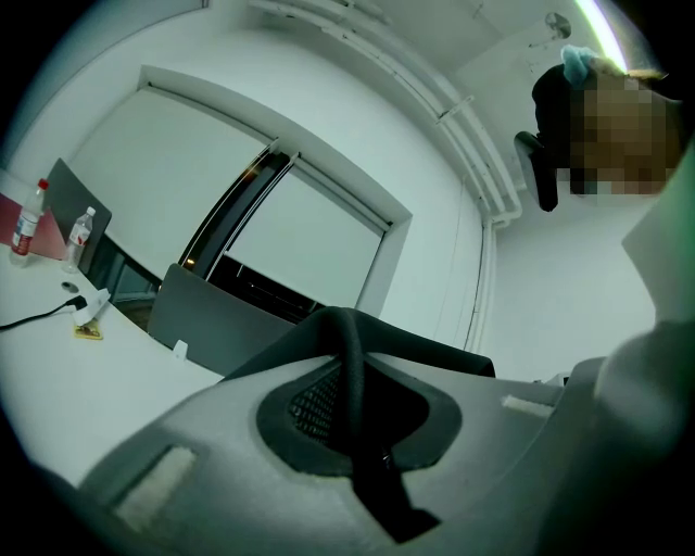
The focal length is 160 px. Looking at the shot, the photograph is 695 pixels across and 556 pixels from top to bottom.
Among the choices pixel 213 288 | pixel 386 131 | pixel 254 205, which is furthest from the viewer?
pixel 386 131

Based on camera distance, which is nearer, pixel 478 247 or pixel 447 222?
pixel 447 222

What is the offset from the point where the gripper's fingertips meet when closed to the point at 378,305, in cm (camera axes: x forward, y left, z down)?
(64.6, -13.1, 9.0)

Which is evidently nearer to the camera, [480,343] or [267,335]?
[267,335]

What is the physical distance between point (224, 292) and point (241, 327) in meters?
0.110

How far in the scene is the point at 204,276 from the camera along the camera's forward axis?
57.5cm

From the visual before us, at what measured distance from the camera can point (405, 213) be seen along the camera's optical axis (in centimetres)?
89.5

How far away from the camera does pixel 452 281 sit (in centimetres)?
107.6

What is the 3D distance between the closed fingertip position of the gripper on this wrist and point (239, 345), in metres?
0.460

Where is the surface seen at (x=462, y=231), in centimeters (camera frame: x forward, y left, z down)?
(122.5, -97.2, -37.4)

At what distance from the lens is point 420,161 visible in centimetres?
102.0

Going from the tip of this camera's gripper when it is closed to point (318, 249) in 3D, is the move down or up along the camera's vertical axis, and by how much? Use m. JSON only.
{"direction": "up", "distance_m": 0.184}

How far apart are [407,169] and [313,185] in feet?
2.009

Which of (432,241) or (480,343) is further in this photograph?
(480,343)

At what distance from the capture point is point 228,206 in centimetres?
63.3

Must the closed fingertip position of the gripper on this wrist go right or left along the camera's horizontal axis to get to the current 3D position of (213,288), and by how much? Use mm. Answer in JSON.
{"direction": "left", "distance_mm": 383}

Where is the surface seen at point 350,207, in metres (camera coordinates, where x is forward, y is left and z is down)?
(0.908, -0.008, -0.389)

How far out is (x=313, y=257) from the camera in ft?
2.597

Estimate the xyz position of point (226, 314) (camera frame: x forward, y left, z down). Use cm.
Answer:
(39.1, 34.2, 11.0)

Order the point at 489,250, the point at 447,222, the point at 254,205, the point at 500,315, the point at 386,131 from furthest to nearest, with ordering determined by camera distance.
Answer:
1. the point at 489,250
2. the point at 500,315
3. the point at 447,222
4. the point at 386,131
5. the point at 254,205

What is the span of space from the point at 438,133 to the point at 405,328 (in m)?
1.715

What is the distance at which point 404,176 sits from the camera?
2.930ft

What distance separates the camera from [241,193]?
0.665 m

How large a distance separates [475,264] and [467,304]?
0.418 metres

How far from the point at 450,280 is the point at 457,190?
0.922 m

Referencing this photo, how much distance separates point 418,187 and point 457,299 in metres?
0.863

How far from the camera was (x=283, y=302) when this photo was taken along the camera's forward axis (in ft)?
2.421
